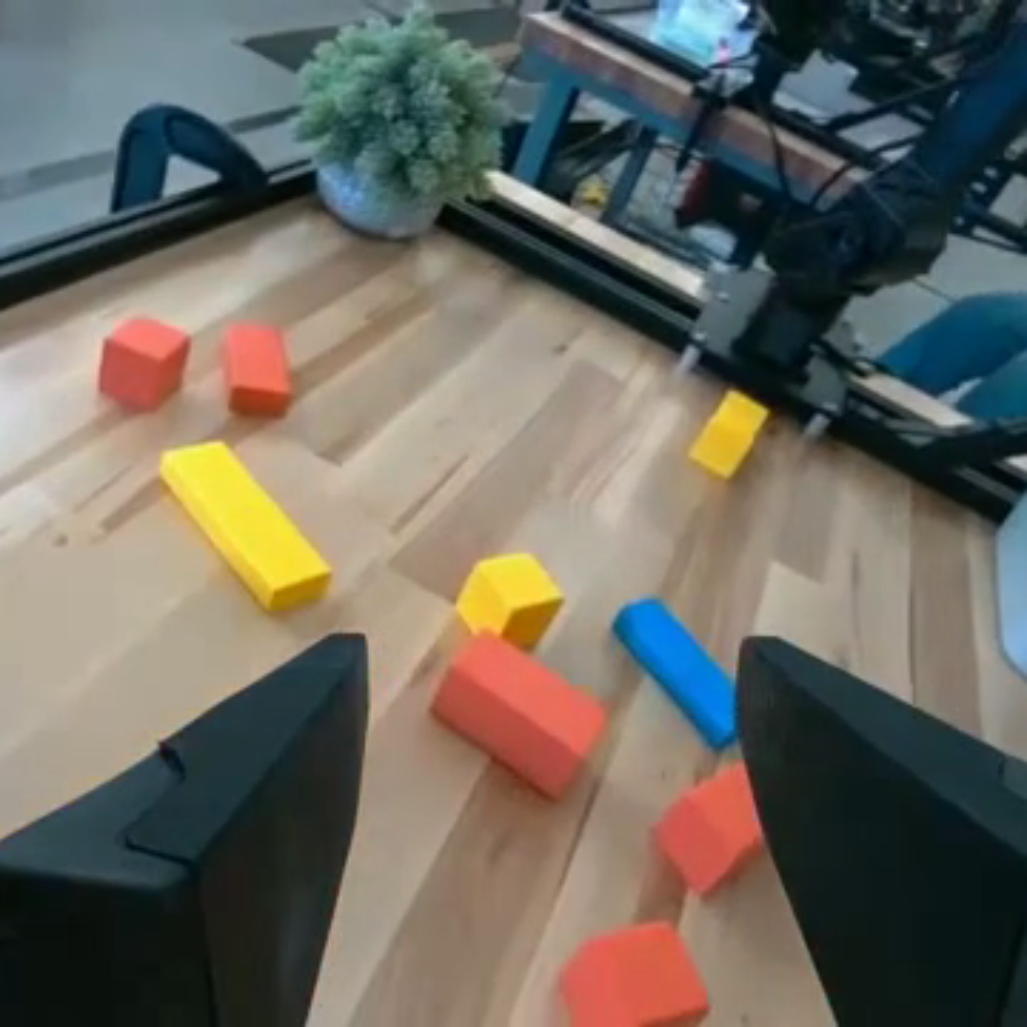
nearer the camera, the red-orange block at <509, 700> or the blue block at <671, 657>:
The red-orange block
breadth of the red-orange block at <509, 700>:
3.9 cm
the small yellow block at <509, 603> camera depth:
39.0 cm
